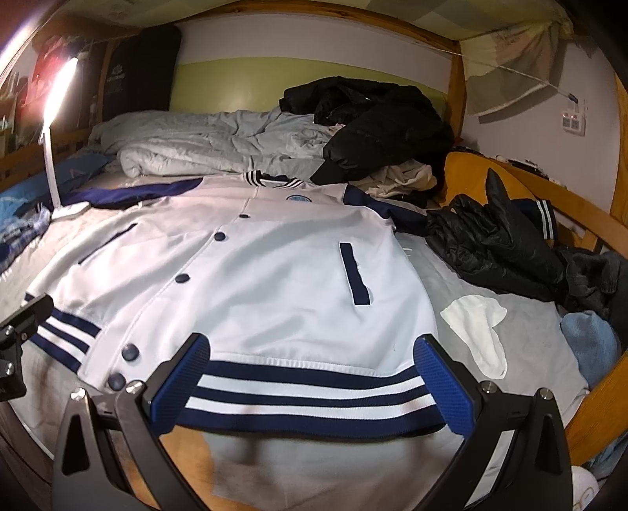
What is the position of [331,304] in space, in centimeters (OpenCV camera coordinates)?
(1.9, 3.9, 24.2)

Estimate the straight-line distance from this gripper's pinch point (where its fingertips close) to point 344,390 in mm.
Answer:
68

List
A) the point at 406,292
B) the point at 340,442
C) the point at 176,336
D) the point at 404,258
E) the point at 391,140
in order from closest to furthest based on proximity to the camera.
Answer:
the point at 340,442 < the point at 176,336 < the point at 406,292 < the point at 404,258 < the point at 391,140

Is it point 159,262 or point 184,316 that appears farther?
point 159,262

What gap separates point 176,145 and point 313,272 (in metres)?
0.823

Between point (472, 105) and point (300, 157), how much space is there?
84.7cm

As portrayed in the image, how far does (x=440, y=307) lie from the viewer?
0.253 meters

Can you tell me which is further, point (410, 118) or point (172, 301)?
point (410, 118)

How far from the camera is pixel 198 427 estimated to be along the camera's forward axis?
12.7cm

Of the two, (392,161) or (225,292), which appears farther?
(392,161)

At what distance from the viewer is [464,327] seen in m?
0.219

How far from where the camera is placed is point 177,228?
1.223ft

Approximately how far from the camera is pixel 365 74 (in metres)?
0.883

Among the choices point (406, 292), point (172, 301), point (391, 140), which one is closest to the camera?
point (172, 301)

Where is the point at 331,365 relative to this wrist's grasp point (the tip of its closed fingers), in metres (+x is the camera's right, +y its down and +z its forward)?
(0.014, 0.040, 0.044)

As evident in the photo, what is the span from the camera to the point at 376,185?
0.733m

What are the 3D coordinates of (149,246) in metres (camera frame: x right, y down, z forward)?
(-0.249, -0.029, 0.308)

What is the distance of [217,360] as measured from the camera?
16.9 centimetres

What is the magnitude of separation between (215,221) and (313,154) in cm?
51.6

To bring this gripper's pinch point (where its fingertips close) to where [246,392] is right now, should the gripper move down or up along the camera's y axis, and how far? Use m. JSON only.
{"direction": "down", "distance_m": 0.055}

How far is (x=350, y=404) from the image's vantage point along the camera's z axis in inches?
5.81

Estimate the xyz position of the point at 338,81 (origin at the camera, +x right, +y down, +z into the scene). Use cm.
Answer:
(10.9, -74.5, 76.6)

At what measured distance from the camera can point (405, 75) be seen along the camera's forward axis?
2.861 ft

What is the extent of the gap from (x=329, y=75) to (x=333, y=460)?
129.4cm

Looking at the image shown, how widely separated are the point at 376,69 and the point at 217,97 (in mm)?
804

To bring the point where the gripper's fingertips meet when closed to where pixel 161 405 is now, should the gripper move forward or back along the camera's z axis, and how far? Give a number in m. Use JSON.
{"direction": "back", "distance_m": 0.070}

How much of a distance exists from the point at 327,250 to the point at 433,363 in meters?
0.272
